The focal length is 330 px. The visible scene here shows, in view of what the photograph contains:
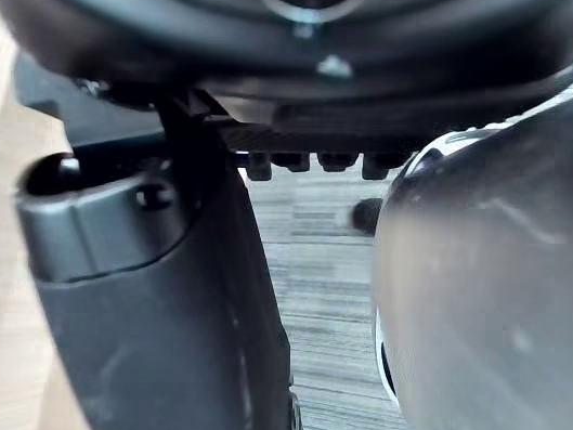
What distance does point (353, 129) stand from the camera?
0.216 feet

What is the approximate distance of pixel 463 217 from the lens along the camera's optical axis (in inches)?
3.27

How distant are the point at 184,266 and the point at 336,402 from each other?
61.0 cm

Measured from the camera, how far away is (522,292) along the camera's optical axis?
2.73 inches

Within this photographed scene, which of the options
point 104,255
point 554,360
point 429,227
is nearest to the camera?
point 104,255

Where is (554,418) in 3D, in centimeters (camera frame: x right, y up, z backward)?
(5.7, -4.3, -6.7)

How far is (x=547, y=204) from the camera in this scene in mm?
67

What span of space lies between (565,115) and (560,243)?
1.09 inches

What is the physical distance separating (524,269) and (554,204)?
14 millimetres

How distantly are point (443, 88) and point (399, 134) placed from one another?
0.056 ft

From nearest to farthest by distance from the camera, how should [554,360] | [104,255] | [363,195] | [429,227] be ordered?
[104,255] < [554,360] < [429,227] < [363,195]

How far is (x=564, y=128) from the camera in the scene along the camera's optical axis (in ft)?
0.227

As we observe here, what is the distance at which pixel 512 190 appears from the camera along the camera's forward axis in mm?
74

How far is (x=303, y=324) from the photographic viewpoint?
602 millimetres

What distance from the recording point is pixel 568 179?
6.5cm

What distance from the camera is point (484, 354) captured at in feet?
0.248

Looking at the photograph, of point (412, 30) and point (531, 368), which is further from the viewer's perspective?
point (531, 368)

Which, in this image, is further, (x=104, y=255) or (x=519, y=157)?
(x=519, y=157)

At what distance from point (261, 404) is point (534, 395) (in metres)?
0.059

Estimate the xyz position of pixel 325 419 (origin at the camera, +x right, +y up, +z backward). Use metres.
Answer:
(0.068, -0.358, -0.555)

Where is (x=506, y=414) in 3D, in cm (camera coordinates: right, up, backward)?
(5.1, -4.6, -7.4)

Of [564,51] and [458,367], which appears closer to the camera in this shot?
[564,51]

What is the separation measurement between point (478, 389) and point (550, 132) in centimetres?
6.2
